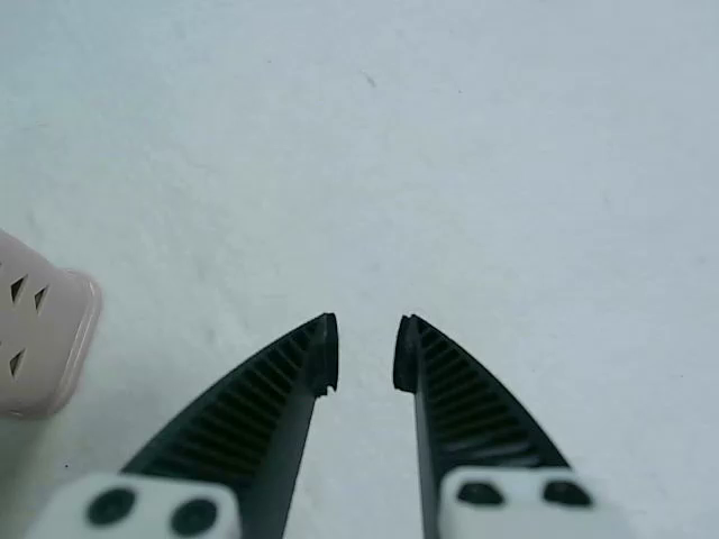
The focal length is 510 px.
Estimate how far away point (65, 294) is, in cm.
23.5
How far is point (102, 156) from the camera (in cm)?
28.6
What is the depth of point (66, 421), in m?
0.240
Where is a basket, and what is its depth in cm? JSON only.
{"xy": [39, 337], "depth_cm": 21.5}
